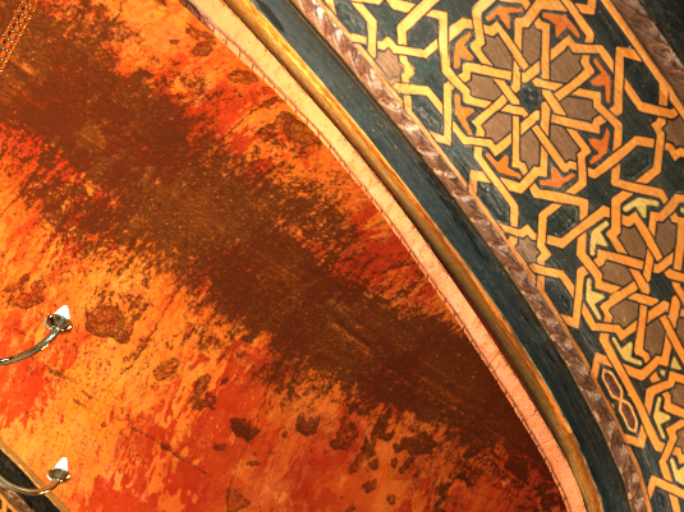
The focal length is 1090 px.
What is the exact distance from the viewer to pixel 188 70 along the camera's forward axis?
484 cm

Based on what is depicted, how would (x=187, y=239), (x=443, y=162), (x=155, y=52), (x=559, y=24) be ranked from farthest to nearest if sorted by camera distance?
(x=187, y=239) > (x=155, y=52) > (x=443, y=162) > (x=559, y=24)

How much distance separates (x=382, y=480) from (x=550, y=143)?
287 cm

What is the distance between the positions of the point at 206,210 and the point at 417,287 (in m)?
1.05

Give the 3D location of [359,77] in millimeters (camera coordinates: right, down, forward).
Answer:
(53, -544, 3554)

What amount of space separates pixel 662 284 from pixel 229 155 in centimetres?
244

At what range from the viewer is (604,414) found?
332 cm

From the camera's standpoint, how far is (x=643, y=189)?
10.5ft

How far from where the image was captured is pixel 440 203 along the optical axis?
11.7ft

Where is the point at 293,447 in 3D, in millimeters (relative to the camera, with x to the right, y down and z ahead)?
(-235, 949, 5519)

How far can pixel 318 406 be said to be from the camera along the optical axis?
5600mm

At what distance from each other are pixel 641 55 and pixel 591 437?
1.17m

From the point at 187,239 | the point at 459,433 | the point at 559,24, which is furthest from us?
the point at 459,433

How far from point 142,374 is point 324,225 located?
1.05 m

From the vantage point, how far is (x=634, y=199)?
10.6 feet

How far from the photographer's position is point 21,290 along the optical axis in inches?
198

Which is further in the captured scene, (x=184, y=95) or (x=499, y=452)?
(x=499, y=452)

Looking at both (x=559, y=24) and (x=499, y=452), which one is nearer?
(x=559, y=24)

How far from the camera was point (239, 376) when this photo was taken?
5.43 meters

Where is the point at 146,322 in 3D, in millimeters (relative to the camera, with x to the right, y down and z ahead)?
(-859, 315, 5249)

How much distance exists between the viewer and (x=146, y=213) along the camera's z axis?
5196 millimetres

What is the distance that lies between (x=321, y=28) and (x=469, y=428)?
9.72 feet

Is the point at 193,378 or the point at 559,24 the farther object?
the point at 193,378
